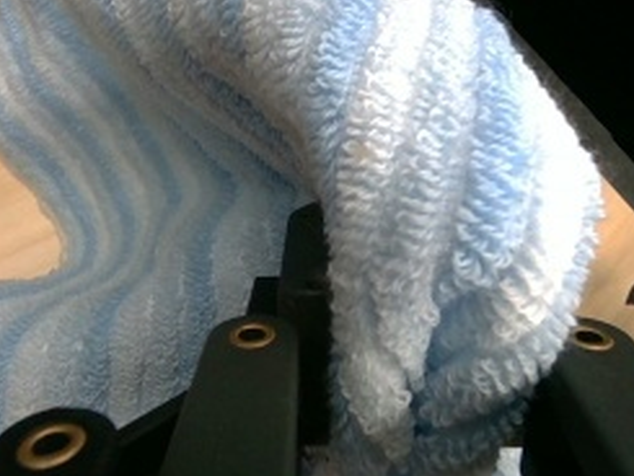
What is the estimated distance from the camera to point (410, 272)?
68mm

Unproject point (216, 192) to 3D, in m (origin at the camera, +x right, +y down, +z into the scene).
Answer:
(-0.022, -0.010, 0.125)

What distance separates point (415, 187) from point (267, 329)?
0.027m

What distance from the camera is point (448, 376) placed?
0.228ft

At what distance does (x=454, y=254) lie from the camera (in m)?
0.067

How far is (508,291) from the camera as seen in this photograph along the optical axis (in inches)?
2.62

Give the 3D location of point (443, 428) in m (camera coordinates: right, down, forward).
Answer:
(0.016, 0.024, 0.072)

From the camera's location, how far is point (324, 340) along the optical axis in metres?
0.078

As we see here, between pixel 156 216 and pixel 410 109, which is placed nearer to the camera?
pixel 410 109

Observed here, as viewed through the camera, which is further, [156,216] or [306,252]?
[156,216]

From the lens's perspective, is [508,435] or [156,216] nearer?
[508,435]

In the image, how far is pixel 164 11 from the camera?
91 mm

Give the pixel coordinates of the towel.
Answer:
(306,161)

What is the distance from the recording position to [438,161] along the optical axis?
6.7 centimetres

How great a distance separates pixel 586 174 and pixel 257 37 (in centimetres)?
4.8

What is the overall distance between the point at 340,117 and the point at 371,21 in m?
0.015

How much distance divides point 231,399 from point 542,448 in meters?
0.038

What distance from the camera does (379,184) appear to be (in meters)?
0.068
